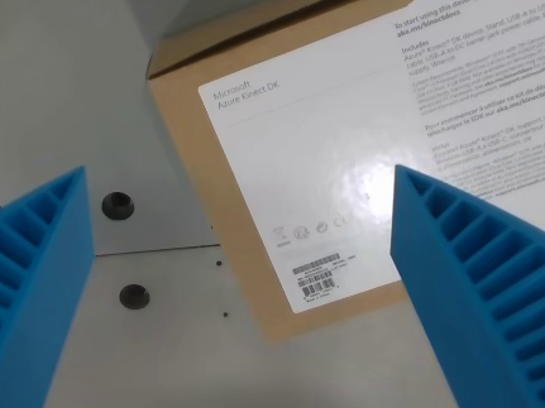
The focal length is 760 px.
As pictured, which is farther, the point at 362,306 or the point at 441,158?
the point at 362,306

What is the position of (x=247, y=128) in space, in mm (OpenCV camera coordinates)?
(-11, -34, 340)

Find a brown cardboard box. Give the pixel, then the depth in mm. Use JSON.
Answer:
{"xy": [204, 123], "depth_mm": 338}

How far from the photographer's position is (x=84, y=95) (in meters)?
0.392

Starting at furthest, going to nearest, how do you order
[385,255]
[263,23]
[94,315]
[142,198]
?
[94,315] > [142,198] > [385,255] > [263,23]

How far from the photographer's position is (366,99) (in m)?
0.337

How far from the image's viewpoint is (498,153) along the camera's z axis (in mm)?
352

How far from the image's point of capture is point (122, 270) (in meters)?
0.443

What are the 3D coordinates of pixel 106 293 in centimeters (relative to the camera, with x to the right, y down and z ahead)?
(-9.8, 5.3, 45.0)

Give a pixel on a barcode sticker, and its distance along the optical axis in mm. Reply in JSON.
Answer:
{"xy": [319, 279], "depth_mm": 378}

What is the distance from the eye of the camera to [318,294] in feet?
1.254

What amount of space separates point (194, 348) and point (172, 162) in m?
0.126

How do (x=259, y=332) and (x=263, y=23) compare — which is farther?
(x=259, y=332)

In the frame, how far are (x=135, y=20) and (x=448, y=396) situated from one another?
0.306m

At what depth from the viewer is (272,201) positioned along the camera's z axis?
35.8 cm

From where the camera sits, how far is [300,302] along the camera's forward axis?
38.4cm

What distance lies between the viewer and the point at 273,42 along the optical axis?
0.324m

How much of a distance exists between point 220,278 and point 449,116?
6.82 inches

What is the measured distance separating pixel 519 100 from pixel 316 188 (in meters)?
0.097
